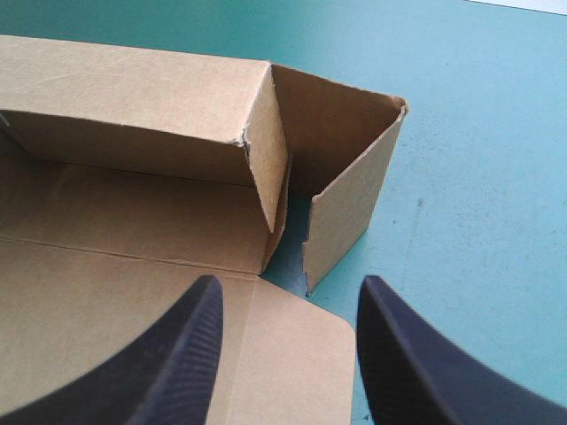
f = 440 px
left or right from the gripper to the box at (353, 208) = right
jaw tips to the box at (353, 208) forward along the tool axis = 223 mm
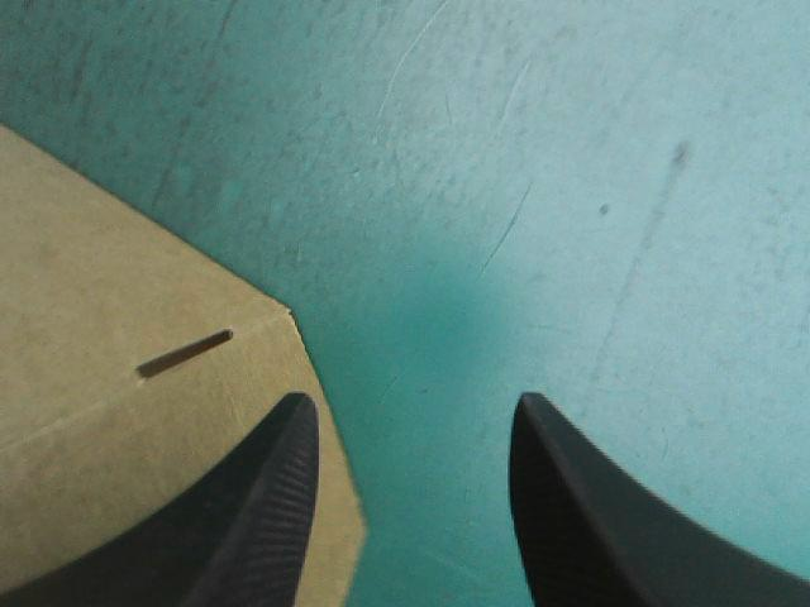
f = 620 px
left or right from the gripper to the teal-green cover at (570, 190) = right
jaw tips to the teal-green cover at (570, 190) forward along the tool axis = 150 mm
